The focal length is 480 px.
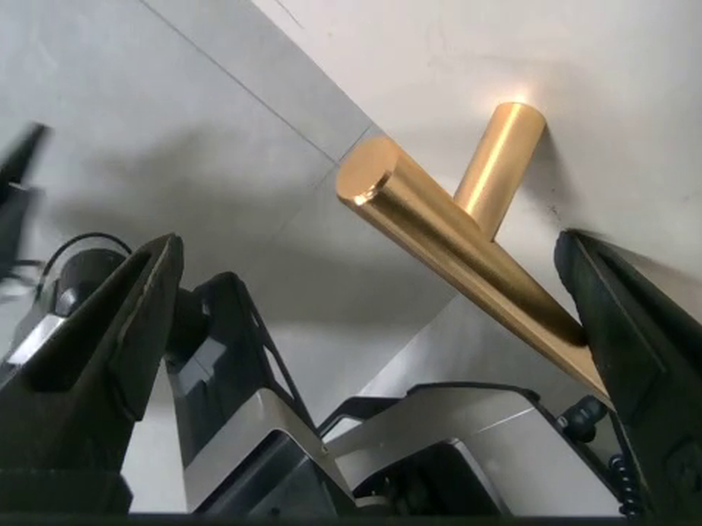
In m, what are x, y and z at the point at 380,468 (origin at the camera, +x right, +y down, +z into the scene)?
(0.044, 0.305, 0.715)

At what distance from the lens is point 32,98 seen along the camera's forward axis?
496mm

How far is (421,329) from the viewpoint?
940mm

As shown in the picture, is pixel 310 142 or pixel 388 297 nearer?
pixel 310 142

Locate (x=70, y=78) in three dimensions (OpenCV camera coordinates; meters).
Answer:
(-0.294, -0.194, 0.493)

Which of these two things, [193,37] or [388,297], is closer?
[193,37]

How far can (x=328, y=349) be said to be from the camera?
89.4 cm

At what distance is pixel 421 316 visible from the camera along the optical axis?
902mm

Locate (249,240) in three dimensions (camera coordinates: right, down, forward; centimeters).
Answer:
(-14.7, -3.2, 69.2)

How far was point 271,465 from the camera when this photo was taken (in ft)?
1.427

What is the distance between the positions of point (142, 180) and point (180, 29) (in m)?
0.186

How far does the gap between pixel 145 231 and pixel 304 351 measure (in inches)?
14.63

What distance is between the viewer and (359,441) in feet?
2.462

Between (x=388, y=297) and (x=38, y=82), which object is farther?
(x=388, y=297)

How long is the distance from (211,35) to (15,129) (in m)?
0.240

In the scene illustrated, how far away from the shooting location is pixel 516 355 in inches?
32.25

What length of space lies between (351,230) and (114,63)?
376mm

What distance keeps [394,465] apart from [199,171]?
1.666 feet

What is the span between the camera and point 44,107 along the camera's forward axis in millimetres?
504

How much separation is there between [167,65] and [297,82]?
0.145 m

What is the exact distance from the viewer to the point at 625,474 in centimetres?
62.7
